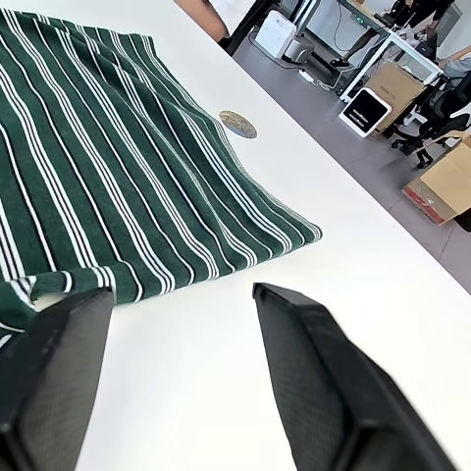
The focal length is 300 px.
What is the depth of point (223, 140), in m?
0.32
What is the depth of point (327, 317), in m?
0.07
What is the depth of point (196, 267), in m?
0.20
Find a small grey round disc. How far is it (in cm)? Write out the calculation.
Location: (238, 124)
Edges: (219, 112), (256, 136)
Size in the image = √((256 − 219)² + (136 − 112)²) = 44 px
True size ≈ 5.5 cm
Distance = focal length × true size ÷ size in the image = 300 × 5.5 ÷ 44 = 37.5 cm
